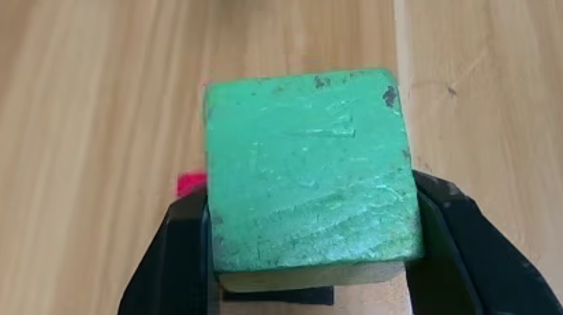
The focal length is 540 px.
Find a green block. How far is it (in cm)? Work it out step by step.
Pixel: (309, 156)
Edge pixels: (208, 189), (410, 171)
Span in pixels = sqrt((410 - 208)**2 + (189 - 171)**2) = 203 px
True span ~ 4.3 cm
Distance = focal length * true span / span in pixels = 540 * 4.3 / 203 = 11.4 cm
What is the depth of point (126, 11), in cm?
32.5
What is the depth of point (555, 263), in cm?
22.6
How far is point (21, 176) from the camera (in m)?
0.283
